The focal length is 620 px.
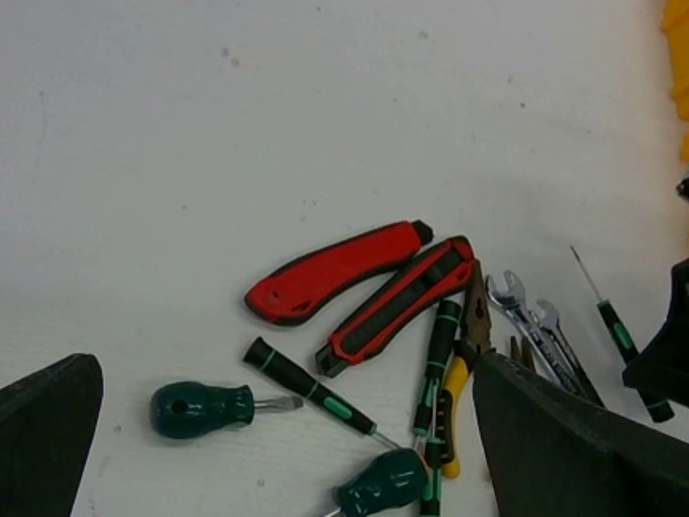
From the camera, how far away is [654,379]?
43.4 centimetres

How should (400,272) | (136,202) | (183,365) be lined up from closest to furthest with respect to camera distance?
(183,365)
(136,202)
(400,272)

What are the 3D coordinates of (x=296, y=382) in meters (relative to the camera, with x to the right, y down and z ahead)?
(-0.031, 0.079, 0.389)

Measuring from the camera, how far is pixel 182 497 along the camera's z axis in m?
0.35

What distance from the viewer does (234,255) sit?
41.8 cm

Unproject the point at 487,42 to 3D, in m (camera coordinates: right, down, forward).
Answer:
(0.129, -0.196, 0.583)

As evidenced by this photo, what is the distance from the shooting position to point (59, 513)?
11.9 centimetres

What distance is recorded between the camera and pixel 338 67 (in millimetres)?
511

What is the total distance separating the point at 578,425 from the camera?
3.80 inches

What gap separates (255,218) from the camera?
1.423 feet

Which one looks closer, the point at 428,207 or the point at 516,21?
the point at 428,207

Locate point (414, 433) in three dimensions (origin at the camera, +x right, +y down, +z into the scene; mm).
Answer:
(47, 117, 413)

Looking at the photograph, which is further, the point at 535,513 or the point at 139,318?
the point at 139,318

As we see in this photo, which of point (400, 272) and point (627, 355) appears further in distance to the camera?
point (627, 355)

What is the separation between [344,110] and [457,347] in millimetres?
203

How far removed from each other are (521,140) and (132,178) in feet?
1.08

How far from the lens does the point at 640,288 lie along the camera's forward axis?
0.54m

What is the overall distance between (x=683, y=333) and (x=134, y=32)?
0.43 metres

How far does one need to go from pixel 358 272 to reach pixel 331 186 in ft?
0.25

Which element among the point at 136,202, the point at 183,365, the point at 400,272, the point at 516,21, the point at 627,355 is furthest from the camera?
the point at 516,21

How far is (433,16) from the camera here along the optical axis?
0.57m

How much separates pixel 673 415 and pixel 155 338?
38.3 centimetres

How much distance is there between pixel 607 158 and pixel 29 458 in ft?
1.88
